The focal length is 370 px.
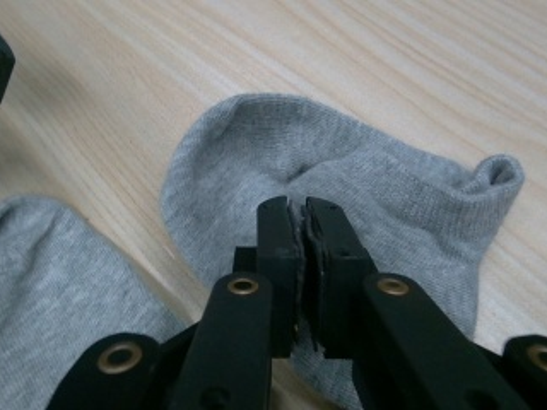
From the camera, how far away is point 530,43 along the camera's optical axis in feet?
0.512

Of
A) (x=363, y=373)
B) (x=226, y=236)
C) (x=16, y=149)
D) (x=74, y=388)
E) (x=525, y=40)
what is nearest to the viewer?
(x=74, y=388)

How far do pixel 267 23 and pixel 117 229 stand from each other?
10.5 centimetres

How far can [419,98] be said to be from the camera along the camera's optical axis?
14.3 centimetres

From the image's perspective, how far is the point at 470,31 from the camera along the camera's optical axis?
0.519 feet

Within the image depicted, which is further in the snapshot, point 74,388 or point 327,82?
point 327,82

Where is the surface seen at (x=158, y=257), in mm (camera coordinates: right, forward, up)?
(-36, 115, -16)

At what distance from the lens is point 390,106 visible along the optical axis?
141mm

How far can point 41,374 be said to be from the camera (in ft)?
0.312

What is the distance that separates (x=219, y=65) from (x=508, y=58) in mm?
117

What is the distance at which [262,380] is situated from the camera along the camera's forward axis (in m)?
0.048

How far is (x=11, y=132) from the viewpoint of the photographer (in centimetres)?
13.2

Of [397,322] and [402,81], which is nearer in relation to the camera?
[397,322]

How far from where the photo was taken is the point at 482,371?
50 millimetres

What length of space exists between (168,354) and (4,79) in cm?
9.9

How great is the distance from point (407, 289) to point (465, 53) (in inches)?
4.98

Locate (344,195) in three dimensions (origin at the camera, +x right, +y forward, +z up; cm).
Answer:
(2.1, 11.0, 0.3)

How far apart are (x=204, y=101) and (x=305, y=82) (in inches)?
1.56

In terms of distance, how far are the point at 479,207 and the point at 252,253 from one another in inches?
2.52

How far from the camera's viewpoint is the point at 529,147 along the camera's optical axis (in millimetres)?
135

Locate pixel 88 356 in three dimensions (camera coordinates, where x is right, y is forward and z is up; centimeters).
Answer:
(-2.9, 5.7, -2.4)

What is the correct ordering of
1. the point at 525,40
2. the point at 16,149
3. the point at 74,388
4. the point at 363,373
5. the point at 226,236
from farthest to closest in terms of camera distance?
the point at 525,40 → the point at 16,149 → the point at 226,236 → the point at 363,373 → the point at 74,388
